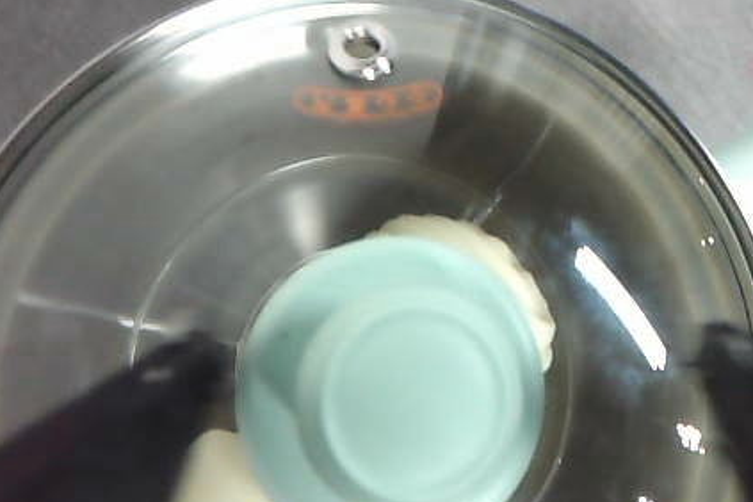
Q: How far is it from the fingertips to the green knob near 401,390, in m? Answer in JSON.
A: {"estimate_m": 0.020}
